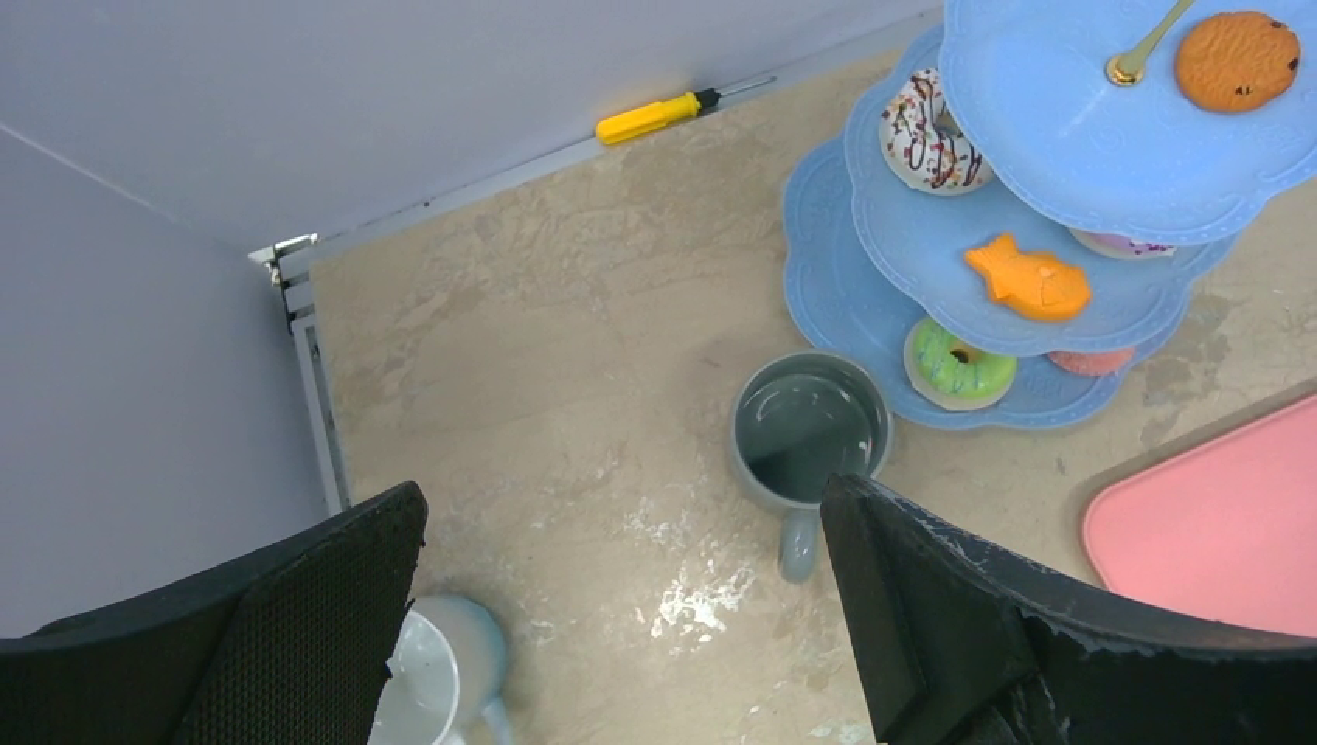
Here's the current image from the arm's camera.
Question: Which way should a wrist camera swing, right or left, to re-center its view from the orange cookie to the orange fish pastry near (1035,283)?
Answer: left

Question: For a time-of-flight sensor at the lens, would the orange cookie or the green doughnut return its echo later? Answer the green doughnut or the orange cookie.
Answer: the green doughnut

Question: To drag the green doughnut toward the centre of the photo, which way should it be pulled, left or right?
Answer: left

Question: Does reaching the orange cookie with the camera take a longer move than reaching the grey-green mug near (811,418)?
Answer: no

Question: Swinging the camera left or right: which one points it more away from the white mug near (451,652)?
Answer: right

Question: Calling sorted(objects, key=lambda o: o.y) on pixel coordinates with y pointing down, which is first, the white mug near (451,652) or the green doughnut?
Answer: the green doughnut

